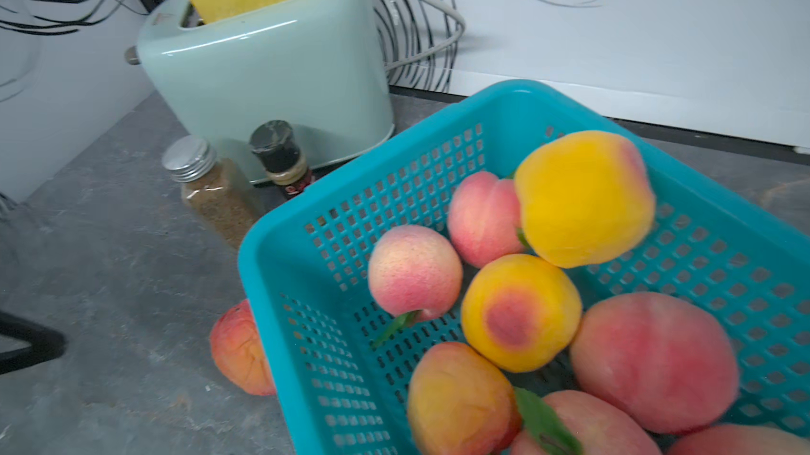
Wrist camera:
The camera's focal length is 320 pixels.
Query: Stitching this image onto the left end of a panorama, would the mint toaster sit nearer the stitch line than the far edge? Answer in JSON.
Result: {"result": "no"}
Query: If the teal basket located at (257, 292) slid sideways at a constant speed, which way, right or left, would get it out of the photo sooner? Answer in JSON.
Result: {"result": "left"}
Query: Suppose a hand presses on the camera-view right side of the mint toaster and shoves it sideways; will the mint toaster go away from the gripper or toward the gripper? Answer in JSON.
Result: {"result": "away from the gripper"}
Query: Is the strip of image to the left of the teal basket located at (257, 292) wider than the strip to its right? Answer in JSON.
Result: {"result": "no"}
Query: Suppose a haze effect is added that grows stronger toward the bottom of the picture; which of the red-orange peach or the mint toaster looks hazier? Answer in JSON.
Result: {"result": "the red-orange peach"}
